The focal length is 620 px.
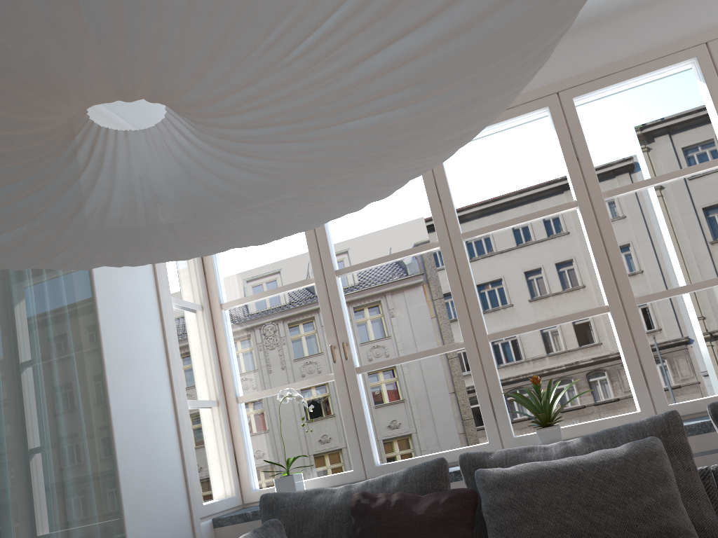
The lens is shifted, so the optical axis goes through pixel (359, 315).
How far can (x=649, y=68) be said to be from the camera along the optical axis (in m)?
2.97

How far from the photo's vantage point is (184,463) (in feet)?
9.31

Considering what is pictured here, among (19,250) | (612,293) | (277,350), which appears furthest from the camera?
(277,350)

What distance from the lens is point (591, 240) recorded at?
2.93 meters

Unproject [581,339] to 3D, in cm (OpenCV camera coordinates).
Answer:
(1952, 209, 5438)

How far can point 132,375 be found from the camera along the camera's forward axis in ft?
8.71

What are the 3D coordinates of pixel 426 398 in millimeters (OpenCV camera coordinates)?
(6466, 7906, 59251)

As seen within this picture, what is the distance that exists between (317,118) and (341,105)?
44 millimetres

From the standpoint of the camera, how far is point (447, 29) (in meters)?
0.77

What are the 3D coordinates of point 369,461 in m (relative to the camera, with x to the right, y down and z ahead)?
(0.05, 0.73, 3.09)

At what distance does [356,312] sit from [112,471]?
60.1 metres

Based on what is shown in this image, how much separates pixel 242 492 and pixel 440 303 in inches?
2238

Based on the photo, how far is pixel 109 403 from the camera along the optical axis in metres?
2.47

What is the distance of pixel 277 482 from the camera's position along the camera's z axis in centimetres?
296

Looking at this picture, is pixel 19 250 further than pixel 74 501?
No

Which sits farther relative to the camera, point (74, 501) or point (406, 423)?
point (406, 423)

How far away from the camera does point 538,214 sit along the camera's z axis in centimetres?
304

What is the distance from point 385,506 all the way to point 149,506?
987mm

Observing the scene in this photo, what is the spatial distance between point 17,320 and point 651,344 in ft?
182

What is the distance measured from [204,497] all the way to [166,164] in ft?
204

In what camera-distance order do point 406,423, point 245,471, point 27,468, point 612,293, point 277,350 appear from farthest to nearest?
point 277,350 > point 406,423 > point 245,471 > point 612,293 > point 27,468

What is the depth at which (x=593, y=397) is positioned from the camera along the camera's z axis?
175 feet

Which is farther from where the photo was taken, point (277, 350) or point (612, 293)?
point (277, 350)
